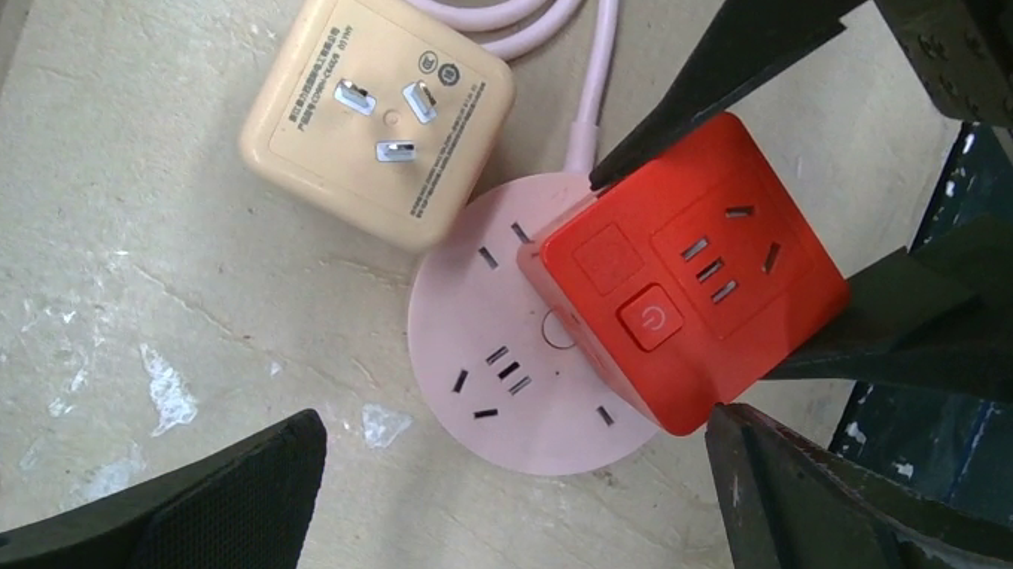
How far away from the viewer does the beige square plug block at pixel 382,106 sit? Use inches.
Close to 6.4 inches.

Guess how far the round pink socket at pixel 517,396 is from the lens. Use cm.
It's about 20.8 centimeters away.

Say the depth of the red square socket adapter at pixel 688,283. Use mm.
The depth is 152 millimeters.

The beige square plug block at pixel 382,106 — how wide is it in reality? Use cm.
Just about 5.5 centimeters.

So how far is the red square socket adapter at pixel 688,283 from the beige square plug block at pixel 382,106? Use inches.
3.5 inches or so.

